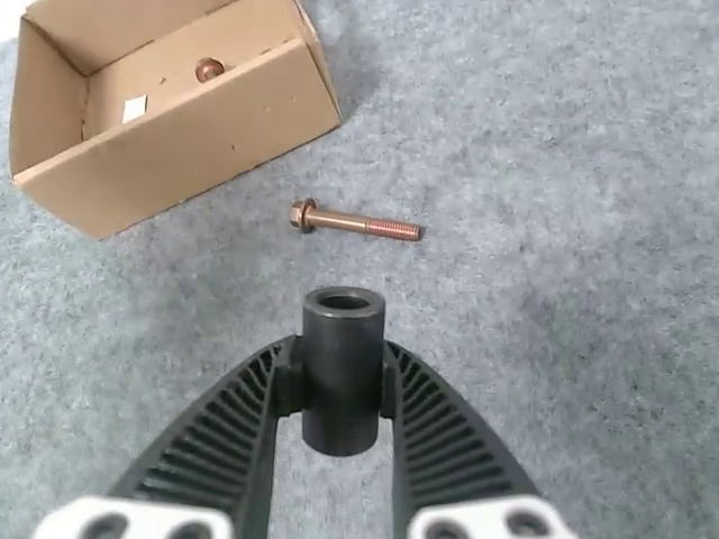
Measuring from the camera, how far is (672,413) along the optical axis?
213mm

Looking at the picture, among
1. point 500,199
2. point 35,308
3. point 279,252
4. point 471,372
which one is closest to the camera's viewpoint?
point 471,372

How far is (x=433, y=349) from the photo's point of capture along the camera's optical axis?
25.1 cm

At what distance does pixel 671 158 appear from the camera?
263 mm

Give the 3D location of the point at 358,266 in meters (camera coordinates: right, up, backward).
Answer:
(-0.007, 0.002, -0.282)

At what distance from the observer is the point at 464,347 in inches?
9.75

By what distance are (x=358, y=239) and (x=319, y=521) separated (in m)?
0.14

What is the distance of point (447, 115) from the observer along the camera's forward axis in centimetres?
31.4

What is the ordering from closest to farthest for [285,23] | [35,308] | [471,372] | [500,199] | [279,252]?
[471,372], [500,199], [279,252], [35,308], [285,23]

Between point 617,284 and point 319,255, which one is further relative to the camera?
point 319,255

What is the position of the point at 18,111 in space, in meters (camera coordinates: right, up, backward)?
(-0.228, 0.103, -0.328)

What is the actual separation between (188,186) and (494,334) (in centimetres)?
21.4

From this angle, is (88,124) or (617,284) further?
(88,124)

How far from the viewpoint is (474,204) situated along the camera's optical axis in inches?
11.07

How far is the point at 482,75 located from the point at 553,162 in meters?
0.08

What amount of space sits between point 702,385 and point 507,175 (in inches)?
5.46

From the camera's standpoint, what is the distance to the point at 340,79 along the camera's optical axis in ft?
1.16

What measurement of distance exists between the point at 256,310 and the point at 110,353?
0.306 feet

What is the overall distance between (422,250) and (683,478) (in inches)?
6.05

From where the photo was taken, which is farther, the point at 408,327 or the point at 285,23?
the point at 285,23

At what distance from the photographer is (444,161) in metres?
0.30

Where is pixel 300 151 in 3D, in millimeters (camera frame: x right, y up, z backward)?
(-46, 78, -333)

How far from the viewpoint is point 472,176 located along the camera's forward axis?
0.29 metres
